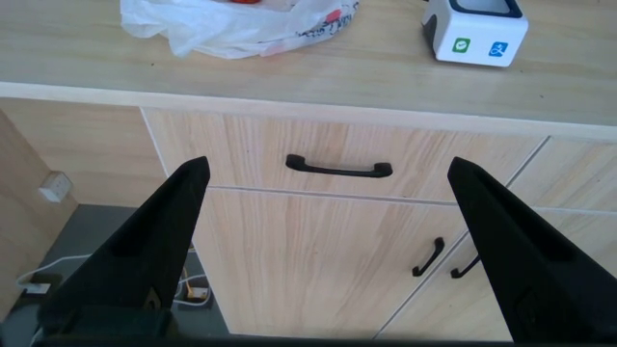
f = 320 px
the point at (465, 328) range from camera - 88.1 centimetres
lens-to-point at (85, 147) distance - 108.2 centimetres
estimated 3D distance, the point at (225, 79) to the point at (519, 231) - 33.5 centimetres
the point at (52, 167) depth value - 115.7 centimetres
